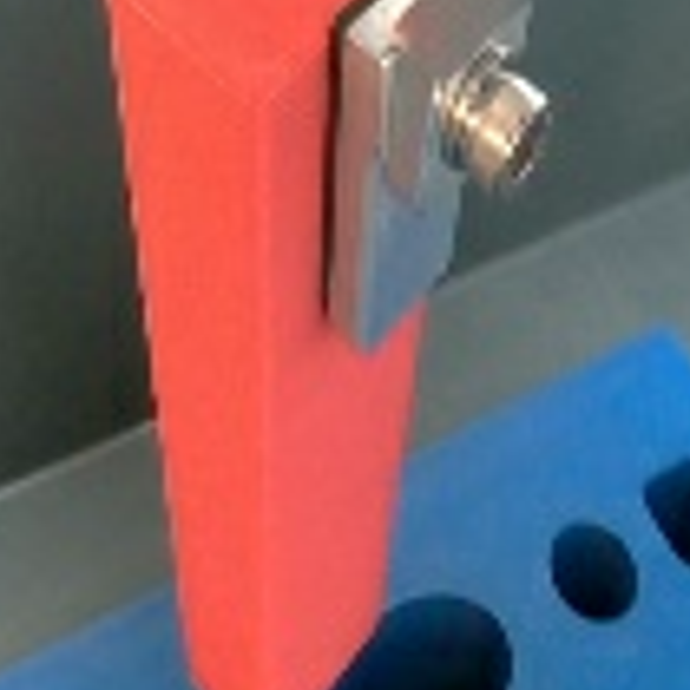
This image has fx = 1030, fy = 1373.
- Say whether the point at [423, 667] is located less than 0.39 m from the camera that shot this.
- Yes.
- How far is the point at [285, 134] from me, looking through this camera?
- Somewhere near 121 mm.
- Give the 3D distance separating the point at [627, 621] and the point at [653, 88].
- I'd say 183 mm.
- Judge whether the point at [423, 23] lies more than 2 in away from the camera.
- Yes.
